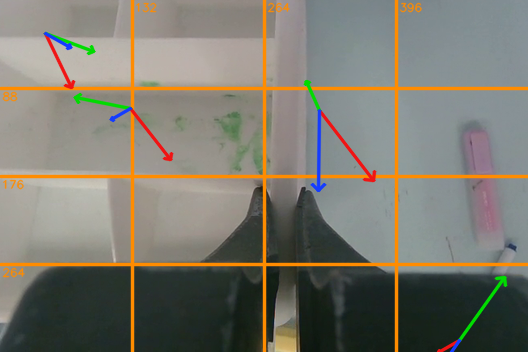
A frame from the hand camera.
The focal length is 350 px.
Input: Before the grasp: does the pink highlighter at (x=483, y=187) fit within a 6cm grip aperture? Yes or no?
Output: Yes.
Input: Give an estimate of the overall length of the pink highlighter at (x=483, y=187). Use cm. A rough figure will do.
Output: My estimate is 12cm.
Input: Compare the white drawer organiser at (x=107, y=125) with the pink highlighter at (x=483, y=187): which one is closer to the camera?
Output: It's the white drawer organiser.
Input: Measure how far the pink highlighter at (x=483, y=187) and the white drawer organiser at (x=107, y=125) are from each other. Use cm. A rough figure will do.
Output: Estimated: 33cm.
